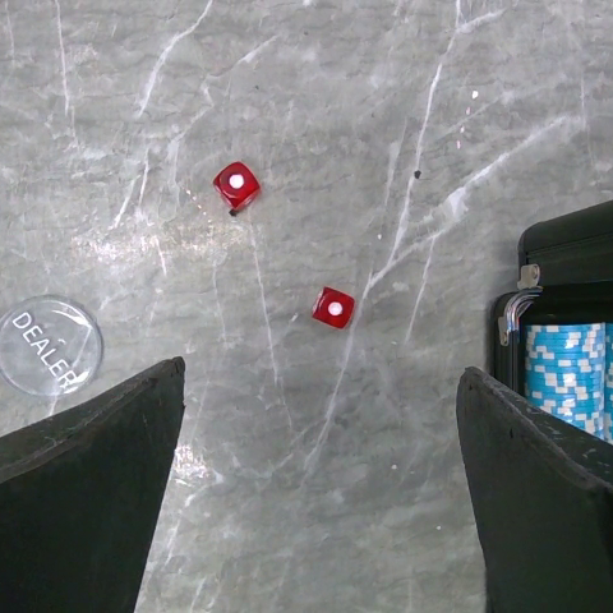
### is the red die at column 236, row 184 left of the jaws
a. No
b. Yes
b. Yes

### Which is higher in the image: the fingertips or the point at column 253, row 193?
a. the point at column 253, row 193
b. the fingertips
a. the point at column 253, row 193

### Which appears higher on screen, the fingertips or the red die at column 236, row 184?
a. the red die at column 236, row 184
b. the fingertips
a. the red die at column 236, row 184

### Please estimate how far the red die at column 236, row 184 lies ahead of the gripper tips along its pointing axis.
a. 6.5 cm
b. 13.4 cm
b. 13.4 cm

